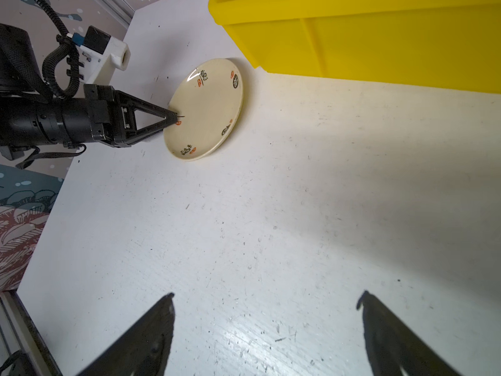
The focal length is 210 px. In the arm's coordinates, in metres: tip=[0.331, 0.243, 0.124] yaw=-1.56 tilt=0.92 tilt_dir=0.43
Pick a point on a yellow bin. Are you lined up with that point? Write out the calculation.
Yellow bin: pixel (490, 46)
Where the gripper would land if it went straight down: (327, 287)
Gap right in the image ≈ 0.128 m
Gap up in the image ≈ 0.141 m
Image right, in the arm's axes = (cos(yaw), sin(yaw)) = (cos(-1.56), sin(-1.56)) = (0.011, -1.000)
Image up, in the arm's axes = (-sin(yaw), cos(yaw)) = (1.000, 0.011)
Move = gap right × image right + gap up × image up = 0.128 × (0.011, -1.000) + 0.141 × (1.000, 0.011) = (0.142, -0.126) m
Goal = tip + move = (0.331, 0.243) + (0.142, -0.126) = (0.473, 0.117) m
Distance to move = √(0.142² + (-0.126)²) = 0.190 m
Lined up (within 0.02 m)? 0.190 ≥ 0.02, so no
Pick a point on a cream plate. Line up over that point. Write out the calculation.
Cream plate: pixel (206, 102)
Where the gripper would land if it went straight down: (327, 287)
Gap right in the image ≈ -0.164 m
Gap up in the image ≈ 0.240 m
Image right, in the arm's axes = (cos(yaw), sin(yaw)) = (cos(-1.56), sin(-1.56)) = (0.011, -1.000)
Image up, in the arm's axes = (-sin(yaw), cos(yaw)) = (1.000, 0.011)
Move = gap right × image right + gap up × image up = -0.164 × (0.011, -1.000) + 0.240 × (1.000, 0.011) = (0.238, 0.167) m
Goal = tip + move = (0.331, 0.243) + (0.238, 0.167) = (0.569, 0.410) m
Distance to move = √(0.238² + 0.167²) = 0.291 m
Lined up to begin with (within 0.02 m)? 0.291 ≥ 0.02, so no
